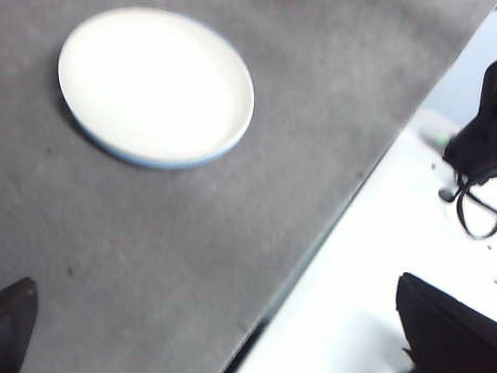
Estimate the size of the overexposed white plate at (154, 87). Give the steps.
True size: about 20.1 cm
Opposite edges: (60, 88), (253, 88)
Apparent size = 253 - 60 = 193 px
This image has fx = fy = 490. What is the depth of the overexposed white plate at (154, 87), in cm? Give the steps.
Depth = focal length * true size / apparent size = 490 * 20.1 / 193 = 51.0 cm
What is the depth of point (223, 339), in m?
0.422
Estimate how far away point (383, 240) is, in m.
0.504
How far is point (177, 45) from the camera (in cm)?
55.9
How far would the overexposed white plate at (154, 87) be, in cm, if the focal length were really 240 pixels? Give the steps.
Depth = focal length * true size / apparent size = 240 * 20.1 / 193 = 25.0 cm
